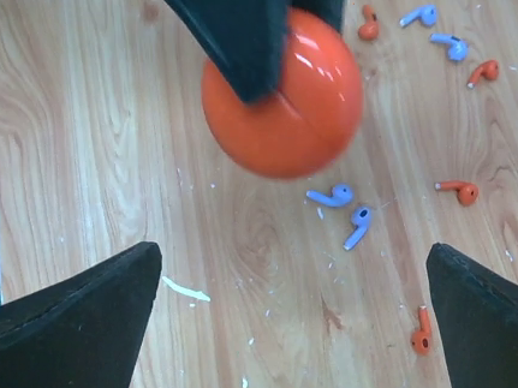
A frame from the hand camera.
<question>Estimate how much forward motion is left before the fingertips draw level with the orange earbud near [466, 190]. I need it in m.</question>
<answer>Close to 0.151 metres.</answer>
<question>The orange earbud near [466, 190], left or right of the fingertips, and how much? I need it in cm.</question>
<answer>It's 12.4 centimetres to the right.</answer>
